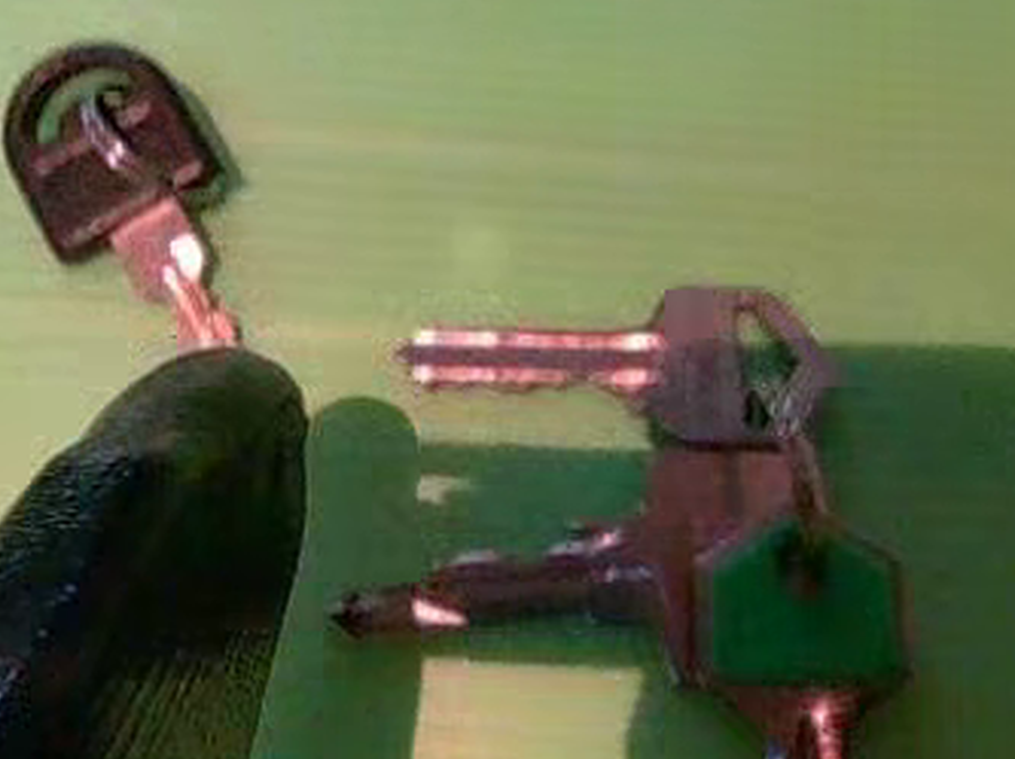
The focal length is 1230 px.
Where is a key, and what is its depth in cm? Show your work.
Pixel: (726, 370)
Endpoints: (406, 365), (830, 365)
Size in pixels = 830 − 406 = 424 px
Physical size ≈ 4.6 cm
Depth = focal length × physical size / size in pixels = 1230 × 4.6 / 424 = 13.3 cm
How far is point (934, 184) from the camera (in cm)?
14.8
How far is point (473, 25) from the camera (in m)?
0.15
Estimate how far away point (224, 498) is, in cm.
8.1
